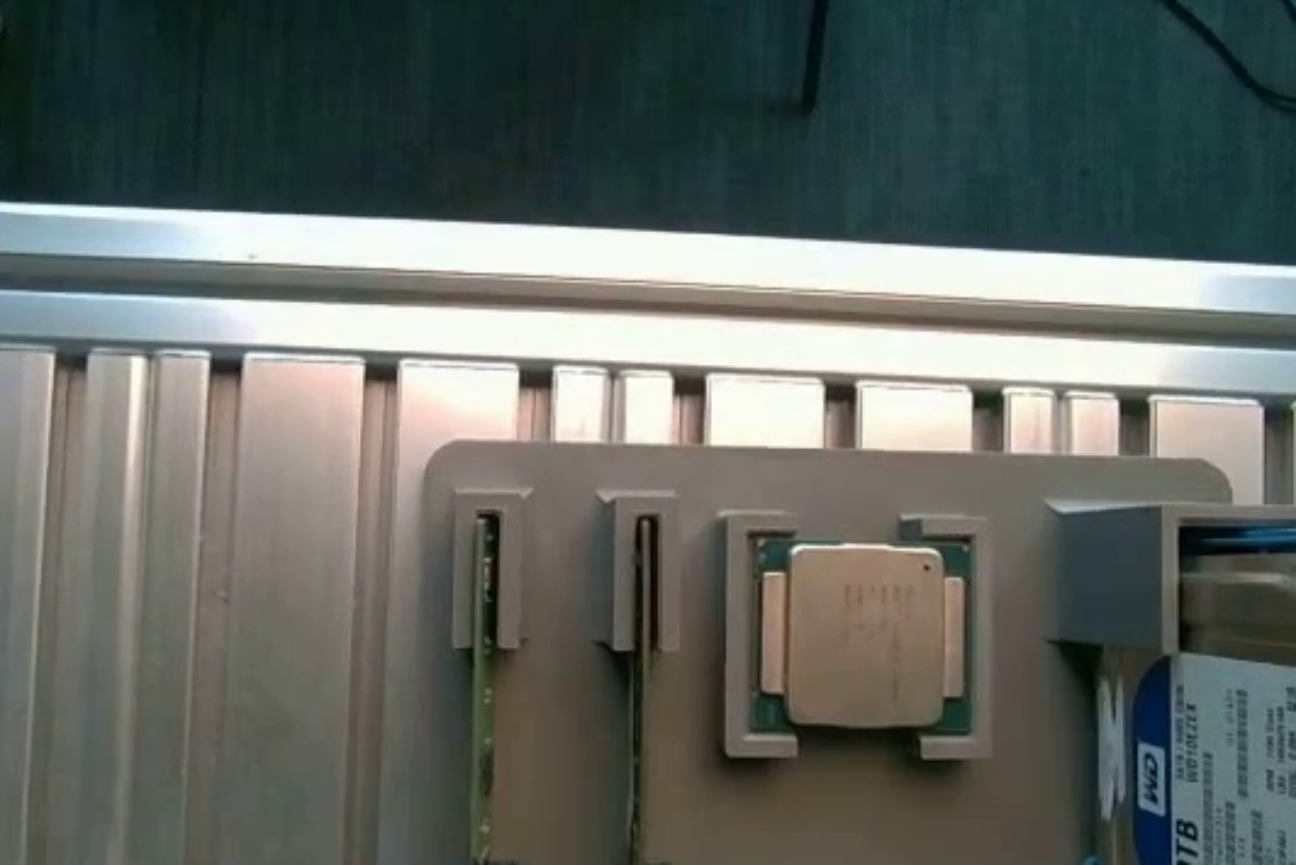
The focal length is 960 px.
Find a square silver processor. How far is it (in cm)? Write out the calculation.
Location: (866, 603)
Edge pixels: (864, 727), (867, 547)
Size in pixels = √((867 − 864)² + (727 − 547)²) = 180 px
Real size ≈ 4.3 cm
Depth = focal length × real size / size in pixels = 960 × 4.3 / 180 = 22.9 cm
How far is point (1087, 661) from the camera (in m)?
0.24
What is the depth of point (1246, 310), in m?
0.26
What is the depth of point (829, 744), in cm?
23.9
